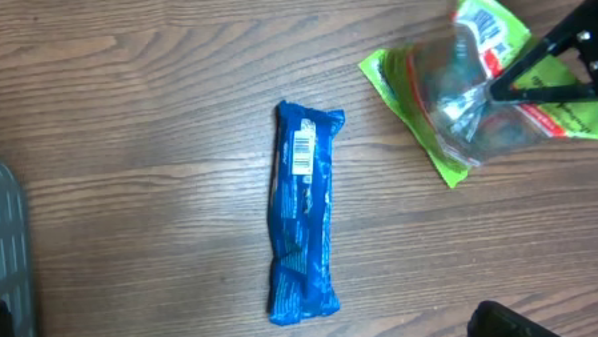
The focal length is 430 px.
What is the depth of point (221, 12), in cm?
40.0
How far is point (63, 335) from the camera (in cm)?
37.6
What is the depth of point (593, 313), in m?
0.40
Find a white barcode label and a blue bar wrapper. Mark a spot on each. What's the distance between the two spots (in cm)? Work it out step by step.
White barcode label: at (302, 136), depth ~ 37.0 cm
Blue bar wrapper: at (302, 299), depth ~ 36.7 cm
Offset across the image ~ 13.8 cm
Depth offset = 37.0 - 36.7 = 0.3 cm
Total distance = sqrt(offset across the image**2 + depth offset**2) = sqrt(13.8**2 + 0.3**2) = 13.8 cm
